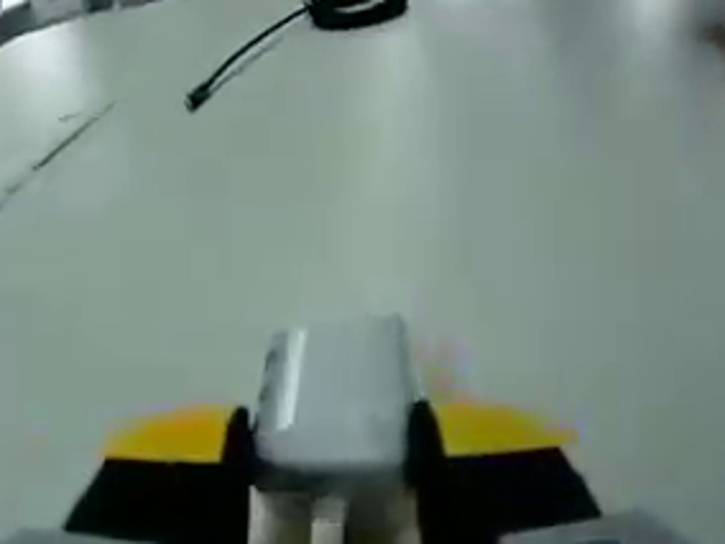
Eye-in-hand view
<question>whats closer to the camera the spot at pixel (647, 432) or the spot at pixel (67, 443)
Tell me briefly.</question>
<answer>The spot at pixel (647, 432), by the look of it.</answer>
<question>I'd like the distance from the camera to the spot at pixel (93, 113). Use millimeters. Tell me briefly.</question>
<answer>Maybe 394 mm.</answer>
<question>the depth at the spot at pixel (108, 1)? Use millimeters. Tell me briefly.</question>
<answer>Roughly 2161 mm.</answer>
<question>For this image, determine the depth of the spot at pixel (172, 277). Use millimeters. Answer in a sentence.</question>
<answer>The depth is 219 mm.</answer>
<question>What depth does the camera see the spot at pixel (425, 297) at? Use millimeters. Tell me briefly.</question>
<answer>Around 189 mm.</answer>
